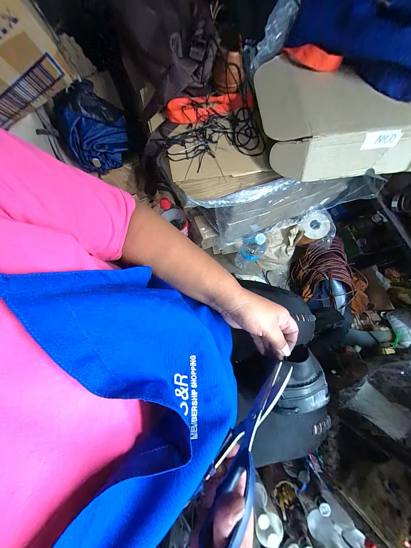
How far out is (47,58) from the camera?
30.1cm

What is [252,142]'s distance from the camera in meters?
0.398

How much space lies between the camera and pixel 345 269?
705 mm

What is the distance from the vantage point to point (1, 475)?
107 millimetres

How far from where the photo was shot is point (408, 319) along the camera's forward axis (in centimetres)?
68.7

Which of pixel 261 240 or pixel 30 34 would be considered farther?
pixel 261 240

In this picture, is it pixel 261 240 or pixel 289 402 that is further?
pixel 261 240

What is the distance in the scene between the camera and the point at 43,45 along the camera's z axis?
28.6 cm

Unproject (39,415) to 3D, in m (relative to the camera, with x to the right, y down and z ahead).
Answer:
(-0.107, 0.091, 0.124)

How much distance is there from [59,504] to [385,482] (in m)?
0.602

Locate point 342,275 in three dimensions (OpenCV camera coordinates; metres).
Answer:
(0.499, 0.005, 0.701)

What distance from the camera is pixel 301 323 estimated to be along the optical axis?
353 millimetres

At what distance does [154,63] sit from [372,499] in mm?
954

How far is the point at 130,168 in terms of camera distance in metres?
0.479

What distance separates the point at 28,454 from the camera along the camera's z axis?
115 millimetres

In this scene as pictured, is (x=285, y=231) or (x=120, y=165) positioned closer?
(x=120, y=165)

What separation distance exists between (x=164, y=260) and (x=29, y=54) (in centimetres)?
37.2

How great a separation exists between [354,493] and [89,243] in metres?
0.658

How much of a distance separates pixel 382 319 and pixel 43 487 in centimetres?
99.0

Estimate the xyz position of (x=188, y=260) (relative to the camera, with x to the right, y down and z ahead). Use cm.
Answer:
(-2.4, -1.9, 26.5)

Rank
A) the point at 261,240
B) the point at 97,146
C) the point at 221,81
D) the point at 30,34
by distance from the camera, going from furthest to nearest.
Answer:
the point at 261,240, the point at 97,146, the point at 221,81, the point at 30,34

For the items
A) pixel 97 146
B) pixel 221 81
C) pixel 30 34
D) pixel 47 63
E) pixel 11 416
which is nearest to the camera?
pixel 11 416

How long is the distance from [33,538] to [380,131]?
0.581 m
